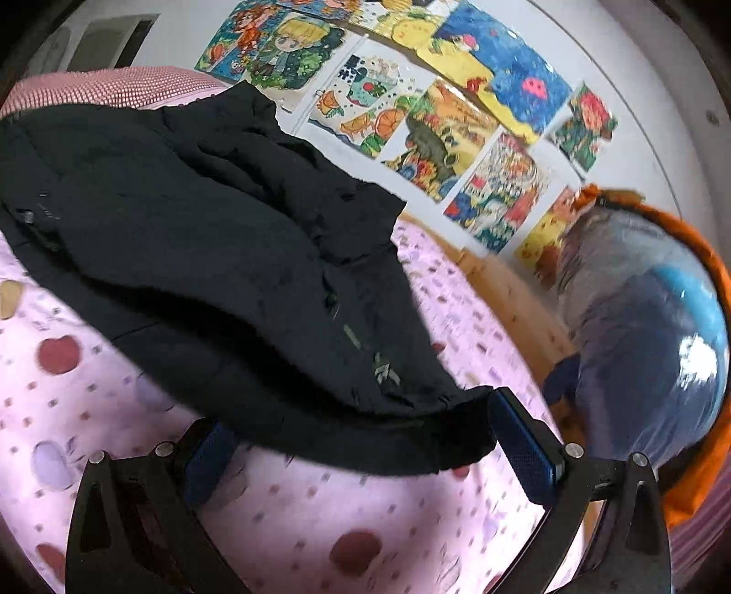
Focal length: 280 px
> Which is nearest the camera out of the point at <224, 380> and the point at <583, 154>?
the point at <224, 380>
> Is the point at <193, 357> at less than 7 centimeters from the camera?
no
> Pick the nearer of the point at <152, 444> and the point at <484, 306>.
the point at <152, 444>
